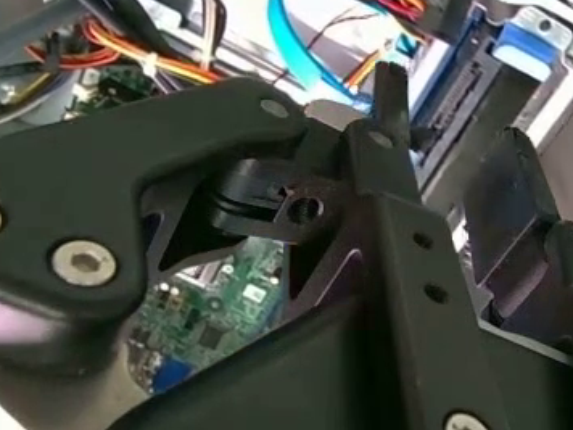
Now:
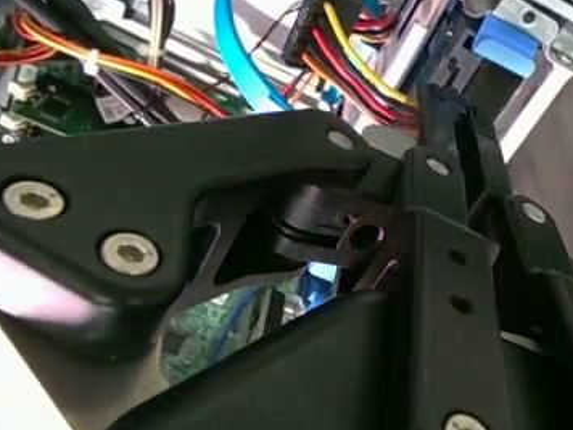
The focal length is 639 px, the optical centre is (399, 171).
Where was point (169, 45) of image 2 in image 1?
[219, 53]
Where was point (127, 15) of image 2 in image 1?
[183, 25]
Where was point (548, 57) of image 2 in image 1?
[563, 63]
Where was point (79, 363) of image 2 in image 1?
on the gripper
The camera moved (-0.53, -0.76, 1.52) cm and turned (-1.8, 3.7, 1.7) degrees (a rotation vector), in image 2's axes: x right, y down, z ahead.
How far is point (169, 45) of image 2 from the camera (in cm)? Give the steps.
In image 1: (219, 53)
Lens distortion: small
Corrected for the turn = (219, 53) rotated by (1.8, -3.7, -1.7) degrees = (168, 36)
Parallax in y = 36 − 45 = -9 px, too small to triangulate
Depth ≈ 32.9 cm
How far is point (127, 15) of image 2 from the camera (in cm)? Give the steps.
In image 1: (183, 25)
Lens distortion: small
Corrected for the turn = (183, 25) rotated by (1.8, -3.7, -1.7) degrees = (129, 7)
Parallax in y = 7 − 15 = -8 px, too small to triangulate
Depth ≈ 31.8 cm
